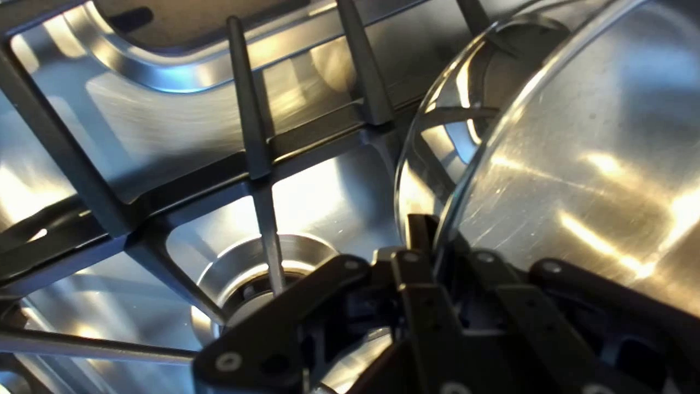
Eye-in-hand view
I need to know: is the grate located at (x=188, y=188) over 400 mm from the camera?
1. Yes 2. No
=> 2
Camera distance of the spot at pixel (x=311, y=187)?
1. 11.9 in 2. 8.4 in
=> 1
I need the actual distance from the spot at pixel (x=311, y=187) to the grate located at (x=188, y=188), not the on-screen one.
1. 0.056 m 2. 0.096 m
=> 2
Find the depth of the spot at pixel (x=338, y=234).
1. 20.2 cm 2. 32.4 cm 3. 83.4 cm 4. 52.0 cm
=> 2
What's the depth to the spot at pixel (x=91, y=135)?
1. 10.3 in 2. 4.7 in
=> 1
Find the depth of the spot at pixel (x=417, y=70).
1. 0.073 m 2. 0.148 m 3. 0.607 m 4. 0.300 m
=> 4
